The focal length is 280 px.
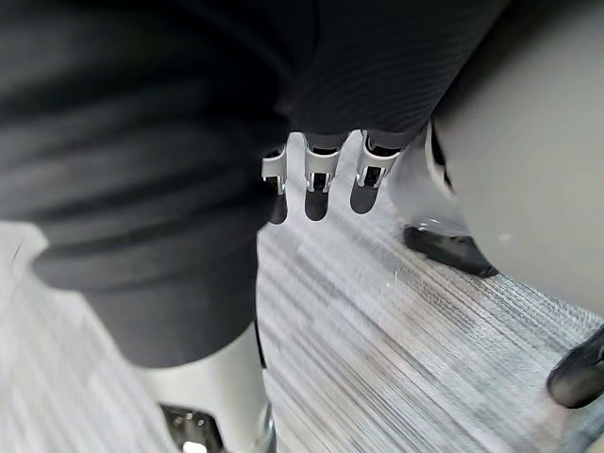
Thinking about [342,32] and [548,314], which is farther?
[548,314]

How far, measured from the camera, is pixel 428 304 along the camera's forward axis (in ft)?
1.846

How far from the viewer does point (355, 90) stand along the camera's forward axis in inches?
2.83

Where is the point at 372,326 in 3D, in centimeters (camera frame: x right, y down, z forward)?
(16.1, 18.1, 59.3)

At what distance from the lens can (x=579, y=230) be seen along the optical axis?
76 millimetres

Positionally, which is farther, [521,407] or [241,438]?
[521,407]

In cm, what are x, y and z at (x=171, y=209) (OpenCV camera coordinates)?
(-2.1, -0.5, 4.9)

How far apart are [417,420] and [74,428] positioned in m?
0.966

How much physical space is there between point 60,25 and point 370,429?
2.346 ft

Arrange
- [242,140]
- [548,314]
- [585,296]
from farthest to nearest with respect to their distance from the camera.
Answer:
[548,314], [585,296], [242,140]

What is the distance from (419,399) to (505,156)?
23.84 inches

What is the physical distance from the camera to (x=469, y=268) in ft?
1.773

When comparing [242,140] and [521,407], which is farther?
[521,407]

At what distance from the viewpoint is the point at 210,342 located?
61 millimetres

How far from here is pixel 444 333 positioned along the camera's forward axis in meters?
0.550

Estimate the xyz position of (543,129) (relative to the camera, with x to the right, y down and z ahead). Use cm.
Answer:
(6.5, -2.8, 7.4)

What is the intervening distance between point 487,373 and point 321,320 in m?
0.318

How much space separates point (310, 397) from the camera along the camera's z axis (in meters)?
0.631

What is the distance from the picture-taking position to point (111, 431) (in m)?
0.796

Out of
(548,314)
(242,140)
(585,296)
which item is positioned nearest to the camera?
(242,140)

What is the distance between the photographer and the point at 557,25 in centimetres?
6.6

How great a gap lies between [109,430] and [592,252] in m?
1.079

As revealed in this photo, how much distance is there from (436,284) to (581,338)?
242 millimetres
